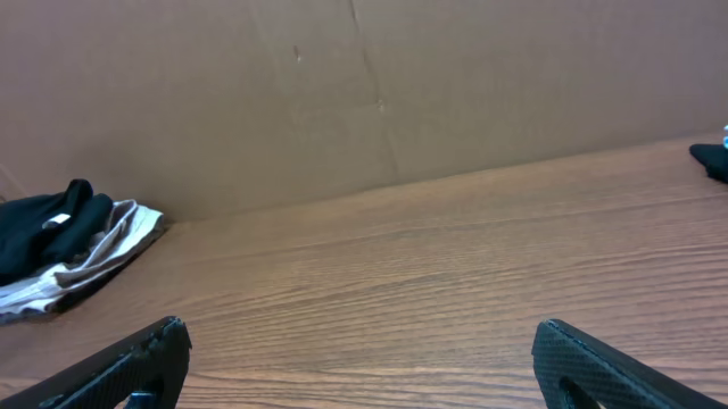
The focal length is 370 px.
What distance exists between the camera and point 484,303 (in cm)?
34.7

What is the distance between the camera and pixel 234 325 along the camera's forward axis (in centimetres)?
41.9

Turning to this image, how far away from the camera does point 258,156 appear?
66.6 cm

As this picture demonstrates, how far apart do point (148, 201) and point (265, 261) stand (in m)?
0.391

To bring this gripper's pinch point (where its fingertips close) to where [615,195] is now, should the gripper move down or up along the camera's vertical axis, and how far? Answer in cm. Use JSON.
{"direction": "up", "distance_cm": 4.3}

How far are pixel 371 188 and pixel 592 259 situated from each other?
37.9 centimetres

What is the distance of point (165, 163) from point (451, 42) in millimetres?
556

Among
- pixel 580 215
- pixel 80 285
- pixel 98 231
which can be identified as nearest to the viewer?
pixel 580 215

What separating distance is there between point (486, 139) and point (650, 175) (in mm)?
219

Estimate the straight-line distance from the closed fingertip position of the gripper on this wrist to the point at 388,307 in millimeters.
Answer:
293

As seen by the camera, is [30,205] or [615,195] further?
[30,205]

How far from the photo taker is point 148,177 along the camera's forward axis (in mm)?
729

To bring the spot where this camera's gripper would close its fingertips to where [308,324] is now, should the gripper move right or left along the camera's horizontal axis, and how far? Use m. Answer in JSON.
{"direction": "left", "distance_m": 0.054}

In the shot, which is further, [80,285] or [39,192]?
[39,192]

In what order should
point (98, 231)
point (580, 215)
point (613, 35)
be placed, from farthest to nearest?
point (98, 231) → point (613, 35) → point (580, 215)

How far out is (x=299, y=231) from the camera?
59.1 cm

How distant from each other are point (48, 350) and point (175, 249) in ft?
0.744

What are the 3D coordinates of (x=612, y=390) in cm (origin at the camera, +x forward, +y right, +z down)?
(6.7, 4.6, 3.4)

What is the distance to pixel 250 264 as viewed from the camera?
538 mm

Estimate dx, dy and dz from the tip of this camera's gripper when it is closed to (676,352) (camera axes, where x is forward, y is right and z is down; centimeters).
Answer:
(16.1, 22.1, 7.0)

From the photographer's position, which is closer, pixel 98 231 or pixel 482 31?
pixel 482 31

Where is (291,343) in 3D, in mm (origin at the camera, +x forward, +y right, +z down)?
(368, -69, 141)

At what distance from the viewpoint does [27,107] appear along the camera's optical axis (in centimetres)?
68.8

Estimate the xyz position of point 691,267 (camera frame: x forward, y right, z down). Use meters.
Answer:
(0.317, 0.287, 0.056)

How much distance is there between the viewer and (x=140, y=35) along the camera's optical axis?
587 mm

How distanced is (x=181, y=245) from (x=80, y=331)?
0.205m

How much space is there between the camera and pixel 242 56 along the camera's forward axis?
580 mm
